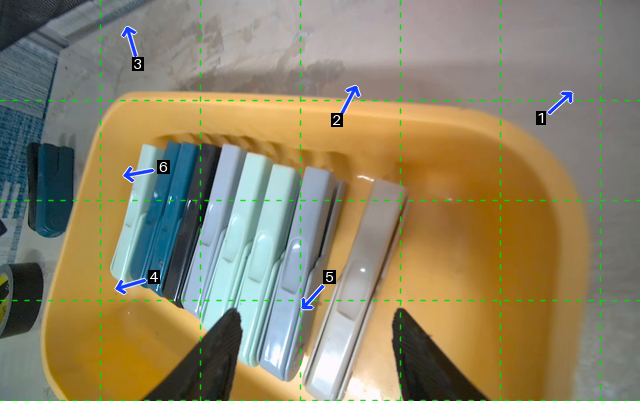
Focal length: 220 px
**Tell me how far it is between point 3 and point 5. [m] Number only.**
0.512

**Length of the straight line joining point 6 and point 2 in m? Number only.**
0.261

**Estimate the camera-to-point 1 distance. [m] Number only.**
0.141

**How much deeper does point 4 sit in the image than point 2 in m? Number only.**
0.056

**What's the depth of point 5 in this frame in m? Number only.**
0.154

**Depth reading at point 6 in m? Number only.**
0.249

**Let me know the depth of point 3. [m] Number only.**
0.380

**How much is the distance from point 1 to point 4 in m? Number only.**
0.432

